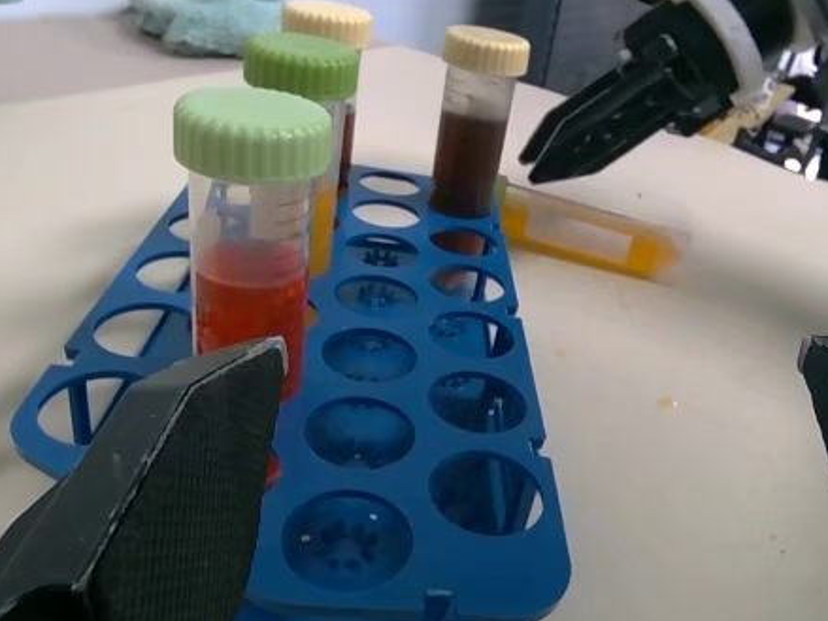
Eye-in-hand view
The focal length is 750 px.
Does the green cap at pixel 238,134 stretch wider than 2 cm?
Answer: Yes
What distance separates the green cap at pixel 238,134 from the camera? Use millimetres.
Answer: 152
